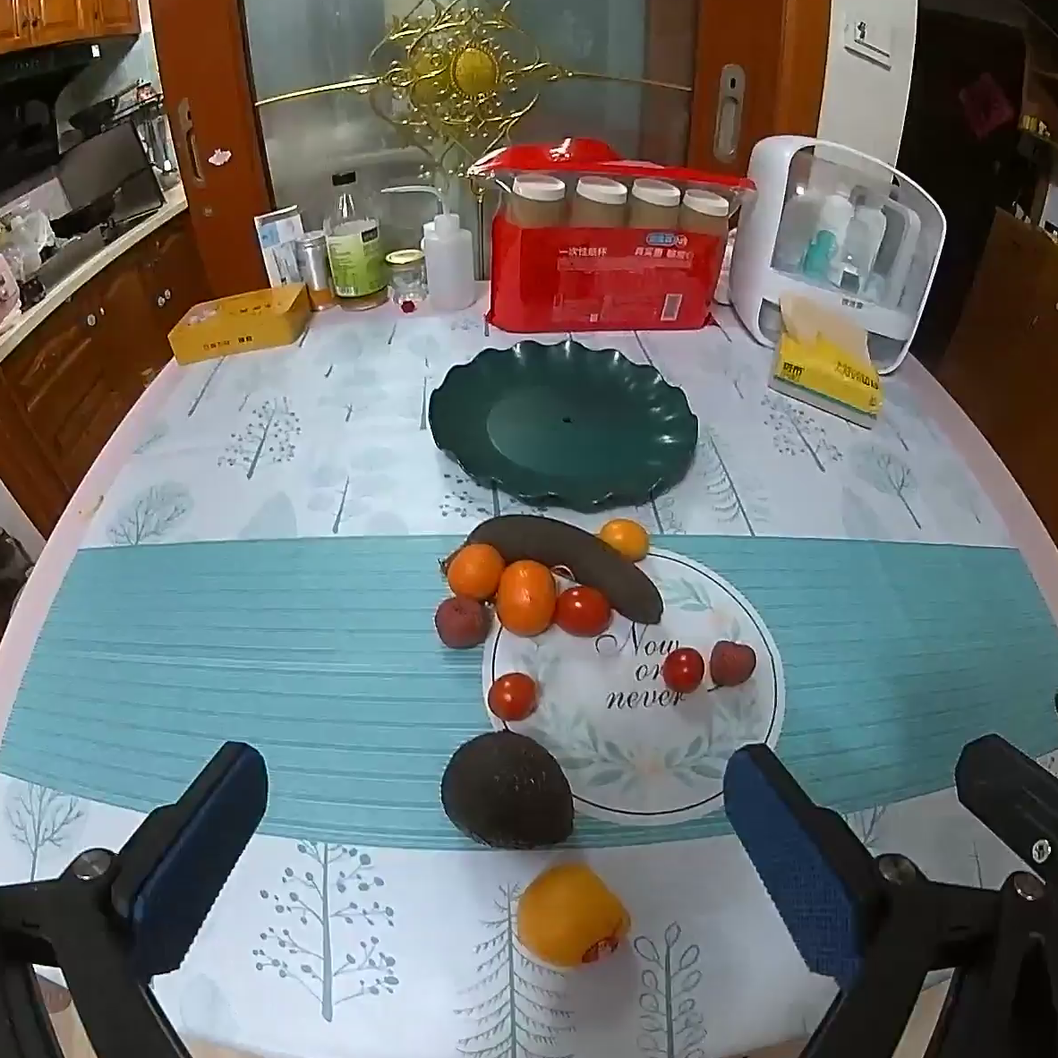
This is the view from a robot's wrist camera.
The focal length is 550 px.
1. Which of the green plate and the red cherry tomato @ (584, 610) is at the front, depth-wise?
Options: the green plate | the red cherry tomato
the red cherry tomato
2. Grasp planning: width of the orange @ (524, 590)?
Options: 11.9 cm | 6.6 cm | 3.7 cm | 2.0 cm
3.7 cm
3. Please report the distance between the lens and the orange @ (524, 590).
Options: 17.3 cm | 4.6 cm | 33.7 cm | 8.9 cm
33.7 cm
